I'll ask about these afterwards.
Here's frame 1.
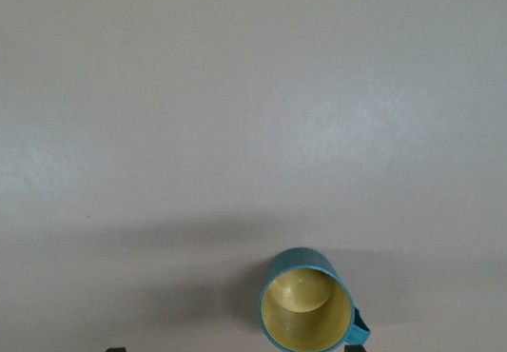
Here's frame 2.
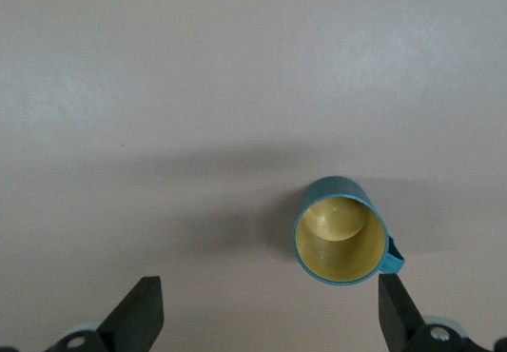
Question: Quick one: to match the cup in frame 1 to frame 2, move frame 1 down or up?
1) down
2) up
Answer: 2) up

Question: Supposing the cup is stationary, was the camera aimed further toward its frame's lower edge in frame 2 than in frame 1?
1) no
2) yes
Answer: 2) yes

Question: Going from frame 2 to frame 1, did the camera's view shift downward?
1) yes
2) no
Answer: 2) no

